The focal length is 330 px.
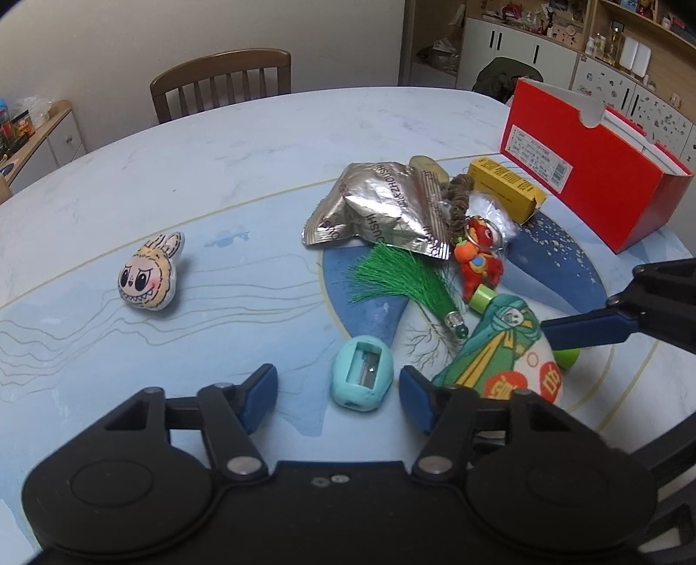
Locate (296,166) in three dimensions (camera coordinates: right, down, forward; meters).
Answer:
(-0.046, -0.131, 0.304)

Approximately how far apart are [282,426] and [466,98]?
0.643 meters

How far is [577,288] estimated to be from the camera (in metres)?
0.214

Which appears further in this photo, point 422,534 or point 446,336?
point 446,336

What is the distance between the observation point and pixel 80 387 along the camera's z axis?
0.151m

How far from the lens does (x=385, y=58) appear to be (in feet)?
3.506

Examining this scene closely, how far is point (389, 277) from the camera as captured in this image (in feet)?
0.691

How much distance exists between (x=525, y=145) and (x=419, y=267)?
0.255m

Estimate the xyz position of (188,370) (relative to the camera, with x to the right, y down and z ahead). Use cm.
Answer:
(-8.7, 4.1, 16.7)

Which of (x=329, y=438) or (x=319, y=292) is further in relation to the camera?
(x=319, y=292)

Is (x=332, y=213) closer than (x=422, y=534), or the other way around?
(x=422, y=534)

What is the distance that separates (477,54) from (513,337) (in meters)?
2.640

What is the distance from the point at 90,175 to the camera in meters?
0.320

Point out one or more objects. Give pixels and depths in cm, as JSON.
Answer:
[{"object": "sachet", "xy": [500, 357], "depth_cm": 13.3}, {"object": "teal pencil sharpener", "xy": [363, 380], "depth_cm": 14.8}, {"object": "yellow box", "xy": [507, 187], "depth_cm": 25.0}, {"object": "green tassel", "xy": [400, 278], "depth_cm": 21.0}, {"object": "silver foil packet", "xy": [383, 204], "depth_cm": 21.7}, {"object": "chair", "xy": [221, 83], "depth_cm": 82.5}]

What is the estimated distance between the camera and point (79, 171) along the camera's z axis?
1.089ft

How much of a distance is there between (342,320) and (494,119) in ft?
1.585

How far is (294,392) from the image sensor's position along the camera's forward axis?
0.534 feet

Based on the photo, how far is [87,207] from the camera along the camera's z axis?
27.3cm
